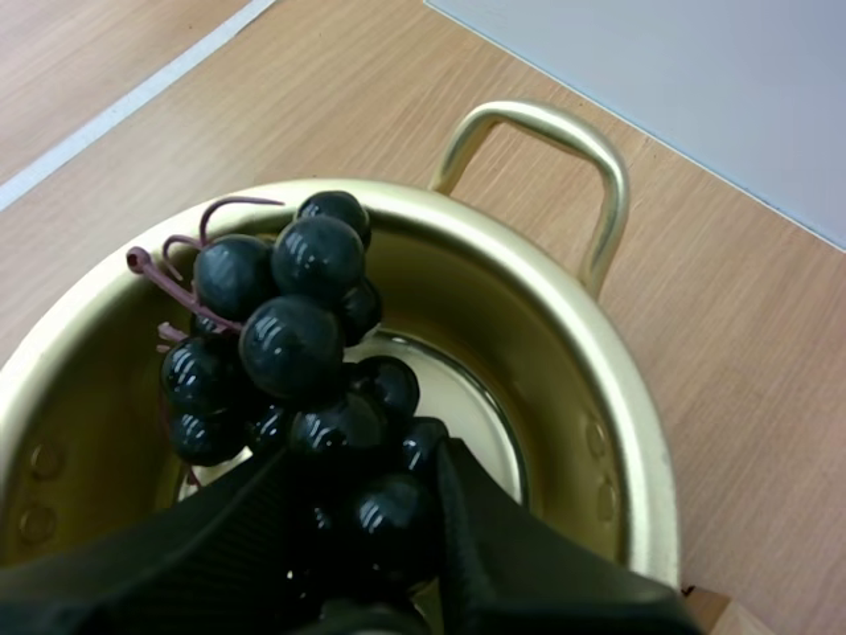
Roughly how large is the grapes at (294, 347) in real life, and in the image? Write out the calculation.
Actual size ≈ 2.0 cm
Edges: (238, 347), (343, 347)
Size in the image = 343 - 238 = 105 px
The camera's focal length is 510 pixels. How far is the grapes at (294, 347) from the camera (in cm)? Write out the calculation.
Depth = focal length · actual size / size in the image = 510 · 2.0 / 105 = 9.7 cm
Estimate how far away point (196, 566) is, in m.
0.065
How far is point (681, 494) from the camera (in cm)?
17.6
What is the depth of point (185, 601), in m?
0.062
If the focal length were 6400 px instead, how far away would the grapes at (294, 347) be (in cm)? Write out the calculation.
Depth = focal length · actual size / size in the image = 6400 · 2.0 / 105 = 121.9 cm
